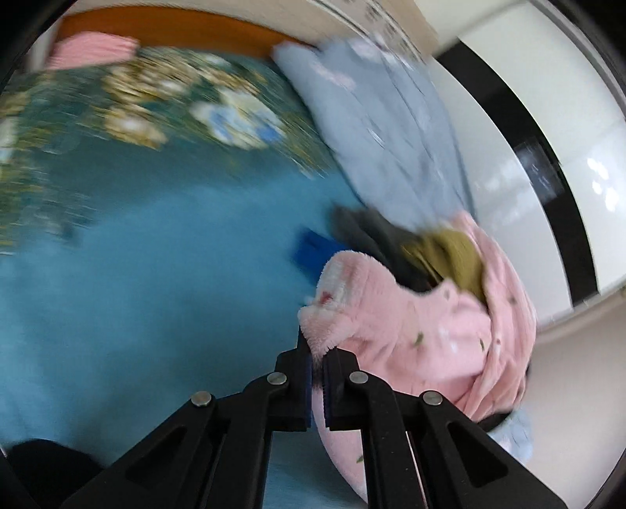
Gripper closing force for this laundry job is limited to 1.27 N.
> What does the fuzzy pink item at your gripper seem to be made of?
Fleece
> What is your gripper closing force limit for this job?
1.27 N
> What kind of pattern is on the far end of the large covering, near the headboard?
Floral
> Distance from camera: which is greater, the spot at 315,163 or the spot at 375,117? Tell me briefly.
The farther one is the spot at 375,117.
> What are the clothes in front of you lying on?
A bed
